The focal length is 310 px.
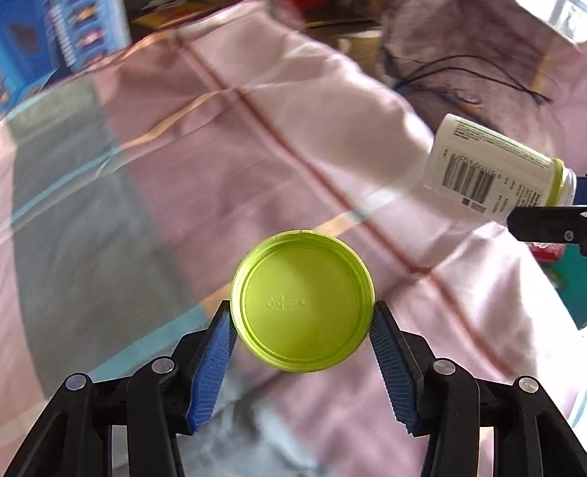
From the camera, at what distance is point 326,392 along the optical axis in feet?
0.577

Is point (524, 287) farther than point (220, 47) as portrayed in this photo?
No

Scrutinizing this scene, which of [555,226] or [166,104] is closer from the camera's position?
[555,226]

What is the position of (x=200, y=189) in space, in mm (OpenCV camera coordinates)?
(-83, -43, 259)

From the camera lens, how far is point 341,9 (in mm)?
521

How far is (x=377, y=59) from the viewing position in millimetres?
491

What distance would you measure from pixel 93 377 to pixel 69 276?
0.297 ft

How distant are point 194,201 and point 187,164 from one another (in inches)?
1.87

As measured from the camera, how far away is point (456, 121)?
14.8 centimetres

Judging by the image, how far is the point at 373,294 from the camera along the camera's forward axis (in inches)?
4.57

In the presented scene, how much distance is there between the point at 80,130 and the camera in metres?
0.301

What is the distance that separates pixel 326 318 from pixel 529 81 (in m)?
0.711

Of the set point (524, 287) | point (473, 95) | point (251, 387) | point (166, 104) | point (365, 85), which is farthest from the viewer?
point (473, 95)

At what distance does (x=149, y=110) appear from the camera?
315 mm

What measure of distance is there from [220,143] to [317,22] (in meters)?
0.379

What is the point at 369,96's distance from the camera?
0.277 meters

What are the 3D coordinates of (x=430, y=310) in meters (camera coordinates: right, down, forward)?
(0.097, 0.052, 0.197)

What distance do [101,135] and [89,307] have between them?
212 millimetres

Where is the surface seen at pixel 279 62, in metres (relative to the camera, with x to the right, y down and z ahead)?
(-0.018, -0.210, 0.319)

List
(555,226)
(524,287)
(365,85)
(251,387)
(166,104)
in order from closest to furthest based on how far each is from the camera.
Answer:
(555,226), (251,387), (524,287), (365,85), (166,104)

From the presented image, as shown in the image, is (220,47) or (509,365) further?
(220,47)

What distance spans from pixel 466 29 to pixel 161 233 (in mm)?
702

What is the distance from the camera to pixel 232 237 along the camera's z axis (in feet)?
0.773
